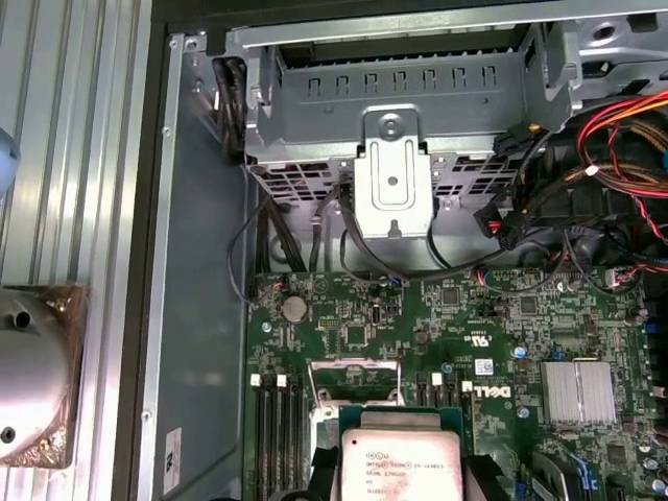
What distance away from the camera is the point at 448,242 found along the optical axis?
28.9cm

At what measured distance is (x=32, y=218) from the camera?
0.226 m
